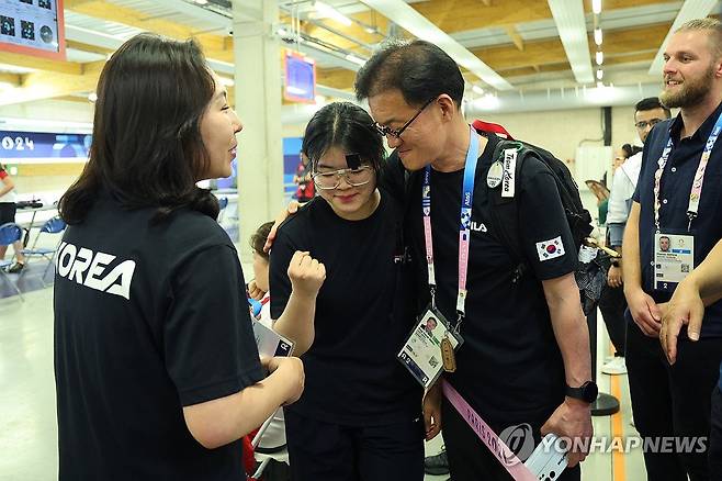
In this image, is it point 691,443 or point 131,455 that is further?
point 691,443

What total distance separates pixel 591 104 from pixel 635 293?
13.5m

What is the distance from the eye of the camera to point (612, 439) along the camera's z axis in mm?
2883

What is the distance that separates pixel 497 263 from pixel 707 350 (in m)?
0.77

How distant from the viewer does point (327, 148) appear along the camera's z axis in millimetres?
1438

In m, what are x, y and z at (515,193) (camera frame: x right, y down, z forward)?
(0.36, -0.11, 1.27)

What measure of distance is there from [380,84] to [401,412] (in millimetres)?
844

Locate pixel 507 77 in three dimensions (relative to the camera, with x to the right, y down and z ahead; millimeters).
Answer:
(3882, -4318, 14469)

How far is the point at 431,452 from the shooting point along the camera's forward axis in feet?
9.23

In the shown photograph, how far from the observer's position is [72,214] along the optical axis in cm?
94

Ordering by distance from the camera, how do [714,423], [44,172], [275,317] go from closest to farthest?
[714,423]
[275,317]
[44,172]

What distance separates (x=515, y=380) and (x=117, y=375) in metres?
0.94

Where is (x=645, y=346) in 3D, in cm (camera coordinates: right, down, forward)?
(96, 36, 185)

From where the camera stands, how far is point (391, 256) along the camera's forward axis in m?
1.45

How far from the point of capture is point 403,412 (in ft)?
4.75

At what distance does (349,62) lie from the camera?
31.6ft

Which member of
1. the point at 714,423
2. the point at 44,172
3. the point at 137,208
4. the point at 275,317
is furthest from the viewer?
the point at 44,172

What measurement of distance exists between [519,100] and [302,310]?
14114mm

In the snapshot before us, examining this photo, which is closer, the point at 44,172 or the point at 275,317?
the point at 275,317

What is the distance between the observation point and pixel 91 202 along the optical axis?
94 centimetres

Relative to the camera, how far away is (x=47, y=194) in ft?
42.3

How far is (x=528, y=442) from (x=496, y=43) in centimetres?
1082

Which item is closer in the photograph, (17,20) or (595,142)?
(17,20)
